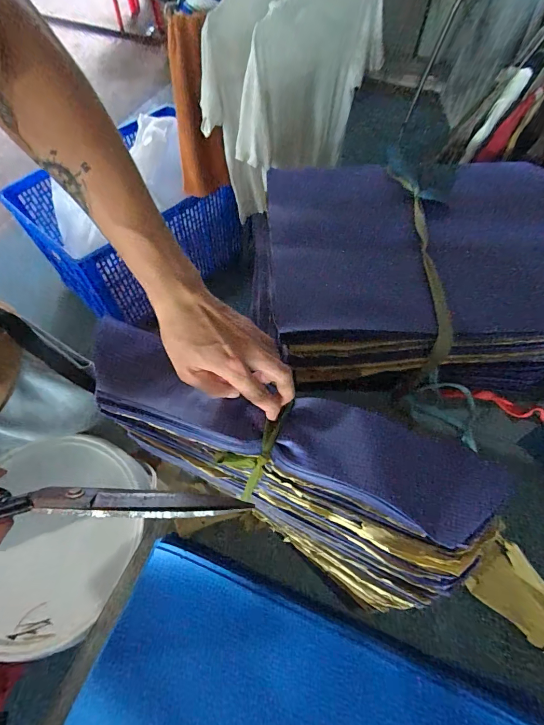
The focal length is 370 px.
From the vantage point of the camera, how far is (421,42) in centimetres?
184.1

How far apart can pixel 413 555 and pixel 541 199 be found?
58.7 cm

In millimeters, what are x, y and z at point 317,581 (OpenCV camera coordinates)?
(57, 273, 462)

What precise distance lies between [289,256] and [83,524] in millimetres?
513

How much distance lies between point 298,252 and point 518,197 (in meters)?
0.366

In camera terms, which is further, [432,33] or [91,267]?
[432,33]

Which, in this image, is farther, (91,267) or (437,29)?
(437,29)

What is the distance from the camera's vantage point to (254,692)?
427 millimetres

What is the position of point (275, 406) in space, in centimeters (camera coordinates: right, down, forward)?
(0.3, 4.5, 38.2)

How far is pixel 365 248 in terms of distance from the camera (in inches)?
22.08

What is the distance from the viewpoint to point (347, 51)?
951 millimetres

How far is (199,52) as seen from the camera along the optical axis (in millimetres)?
903

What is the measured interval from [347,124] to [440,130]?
0.307m

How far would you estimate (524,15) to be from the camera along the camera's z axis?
2.881 feet

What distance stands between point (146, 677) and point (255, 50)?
3.895ft

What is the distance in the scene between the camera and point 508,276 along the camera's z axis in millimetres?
529

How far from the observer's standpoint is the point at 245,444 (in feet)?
1.235

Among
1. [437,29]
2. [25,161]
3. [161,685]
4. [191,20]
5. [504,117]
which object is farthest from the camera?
[25,161]

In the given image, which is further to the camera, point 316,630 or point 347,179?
point 347,179

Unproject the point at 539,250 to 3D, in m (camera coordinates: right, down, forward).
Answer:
(0.400, -0.167, 0.555)

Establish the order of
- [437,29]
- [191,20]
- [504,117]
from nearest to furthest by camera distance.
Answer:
[504,117] → [191,20] → [437,29]

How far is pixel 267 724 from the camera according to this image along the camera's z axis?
420 mm

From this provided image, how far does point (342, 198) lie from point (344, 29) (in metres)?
0.600
